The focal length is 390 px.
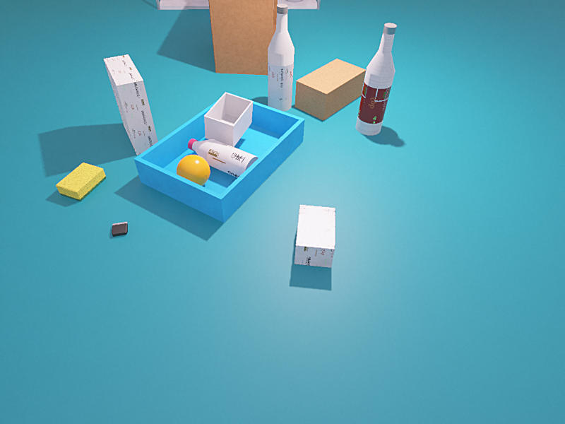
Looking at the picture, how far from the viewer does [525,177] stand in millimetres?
1039

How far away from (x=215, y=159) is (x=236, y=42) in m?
0.567

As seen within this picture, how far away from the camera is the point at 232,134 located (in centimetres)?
98.4

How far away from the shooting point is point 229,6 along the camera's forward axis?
1240mm

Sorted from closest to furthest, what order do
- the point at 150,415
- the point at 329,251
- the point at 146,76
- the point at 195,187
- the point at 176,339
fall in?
the point at 150,415
the point at 176,339
the point at 329,251
the point at 195,187
the point at 146,76

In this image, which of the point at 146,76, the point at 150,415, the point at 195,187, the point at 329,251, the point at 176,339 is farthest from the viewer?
the point at 146,76

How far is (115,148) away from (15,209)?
0.947 feet

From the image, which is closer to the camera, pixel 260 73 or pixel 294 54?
pixel 260 73

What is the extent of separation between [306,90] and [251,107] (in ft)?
0.760

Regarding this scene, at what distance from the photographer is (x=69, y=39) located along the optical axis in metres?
1.570

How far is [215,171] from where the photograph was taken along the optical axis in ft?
3.324

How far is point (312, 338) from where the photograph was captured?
2.294ft

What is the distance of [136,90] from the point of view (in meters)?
0.939

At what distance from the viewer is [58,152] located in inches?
41.45

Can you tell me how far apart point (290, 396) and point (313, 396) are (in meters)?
0.037

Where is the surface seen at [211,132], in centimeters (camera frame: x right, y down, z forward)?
(-18.5, -20.7, 100.5)

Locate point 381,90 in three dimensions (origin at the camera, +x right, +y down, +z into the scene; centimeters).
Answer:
(26.7, -33.1, 104.9)

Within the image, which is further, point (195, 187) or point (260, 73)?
point (260, 73)

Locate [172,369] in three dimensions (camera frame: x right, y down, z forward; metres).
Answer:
(-0.185, 0.267, 0.653)

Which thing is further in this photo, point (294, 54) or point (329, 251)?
point (294, 54)

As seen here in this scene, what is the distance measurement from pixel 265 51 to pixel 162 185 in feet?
2.230

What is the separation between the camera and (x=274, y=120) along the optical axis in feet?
3.661

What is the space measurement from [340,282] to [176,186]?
1.426ft
